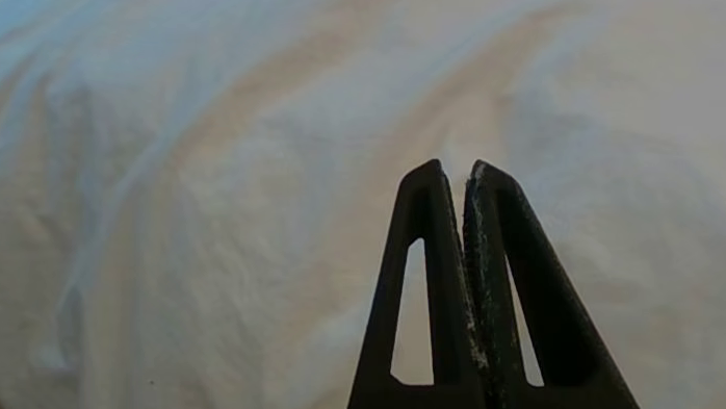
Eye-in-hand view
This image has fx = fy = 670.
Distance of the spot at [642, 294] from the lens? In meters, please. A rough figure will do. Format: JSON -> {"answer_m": 0.30}
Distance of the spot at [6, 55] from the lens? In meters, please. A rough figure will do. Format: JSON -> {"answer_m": 0.46}
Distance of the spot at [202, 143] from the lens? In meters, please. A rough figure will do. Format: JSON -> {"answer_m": 0.38}
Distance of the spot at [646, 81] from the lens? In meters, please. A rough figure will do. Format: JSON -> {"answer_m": 0.34}
